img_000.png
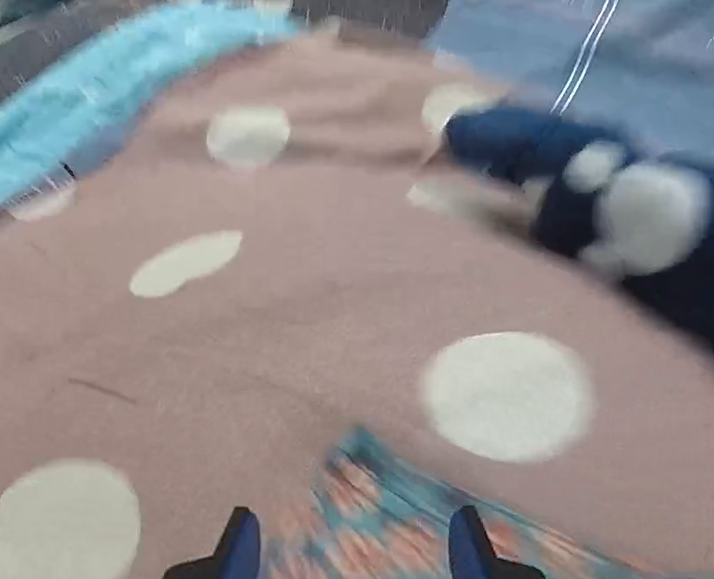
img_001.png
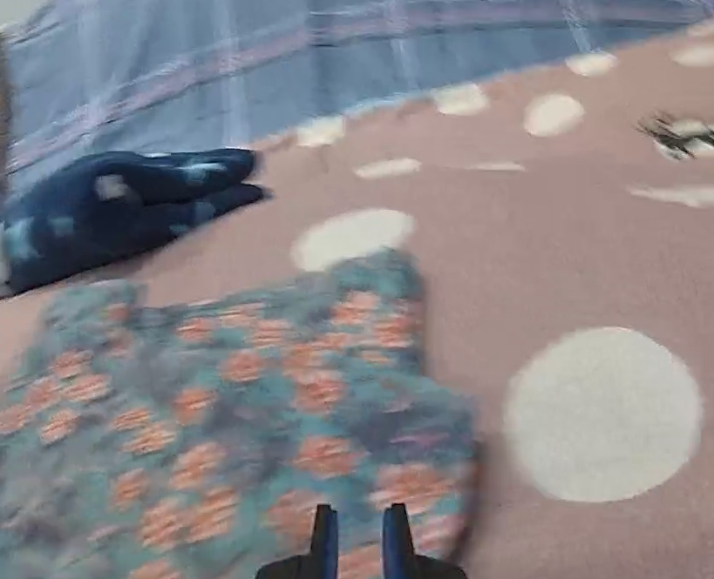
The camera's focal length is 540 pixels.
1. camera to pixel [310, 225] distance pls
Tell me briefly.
341mm or so.
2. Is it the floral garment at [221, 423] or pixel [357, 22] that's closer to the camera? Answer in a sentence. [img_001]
Pretty sure it's the floral garment at [221, 423].
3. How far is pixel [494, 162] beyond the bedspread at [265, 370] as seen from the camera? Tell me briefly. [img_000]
Approximately 102mm.
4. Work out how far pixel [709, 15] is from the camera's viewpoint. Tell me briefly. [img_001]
736mm.
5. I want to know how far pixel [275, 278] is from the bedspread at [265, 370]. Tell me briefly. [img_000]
About 65mm apart.
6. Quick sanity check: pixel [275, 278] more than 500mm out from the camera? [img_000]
No.
